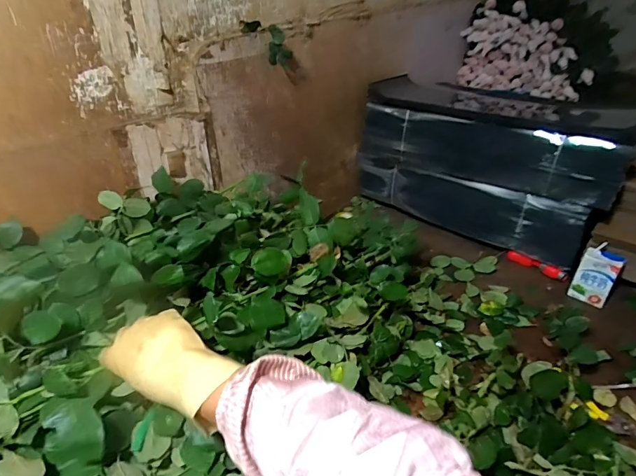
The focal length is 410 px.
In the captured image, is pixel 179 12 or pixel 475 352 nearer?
pixel 179 12

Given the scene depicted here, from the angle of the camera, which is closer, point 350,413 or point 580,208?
point 350,413

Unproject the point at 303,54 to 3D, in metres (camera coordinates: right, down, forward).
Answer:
(-0.034, -0.405, 0.894)

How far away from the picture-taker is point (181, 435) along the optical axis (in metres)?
0.471

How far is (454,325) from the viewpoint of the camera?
2.691 ft

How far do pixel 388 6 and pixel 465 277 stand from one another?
0.764 metres

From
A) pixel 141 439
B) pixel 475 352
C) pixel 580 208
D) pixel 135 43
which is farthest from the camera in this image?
pixel 580 208

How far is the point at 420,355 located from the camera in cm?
74.4

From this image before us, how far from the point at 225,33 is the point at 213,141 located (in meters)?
0.198

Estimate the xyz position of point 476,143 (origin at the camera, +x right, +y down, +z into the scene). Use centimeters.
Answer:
(37.7, -22.7, 98.3)

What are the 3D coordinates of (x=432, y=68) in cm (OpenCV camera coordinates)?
(38.1, -56.7, 136.6)

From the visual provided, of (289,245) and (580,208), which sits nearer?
(289,245)

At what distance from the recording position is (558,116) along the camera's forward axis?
134.1 centimetres

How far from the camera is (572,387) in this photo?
0.686 meters

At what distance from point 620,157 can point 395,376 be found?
641mm

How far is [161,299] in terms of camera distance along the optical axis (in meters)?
0.554

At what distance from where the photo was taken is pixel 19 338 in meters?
0.456

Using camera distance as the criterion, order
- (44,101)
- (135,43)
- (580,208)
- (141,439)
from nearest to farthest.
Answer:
1. (141,439)
2. (44,101)
3. (135,43)
4. (580,208)

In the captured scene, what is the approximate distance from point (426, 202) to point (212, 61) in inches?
26.99

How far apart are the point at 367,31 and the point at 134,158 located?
70.8 centimetres

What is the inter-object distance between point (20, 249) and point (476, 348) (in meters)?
0.785

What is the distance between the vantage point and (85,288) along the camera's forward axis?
1.722ft

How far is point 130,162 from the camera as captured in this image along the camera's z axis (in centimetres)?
67.3
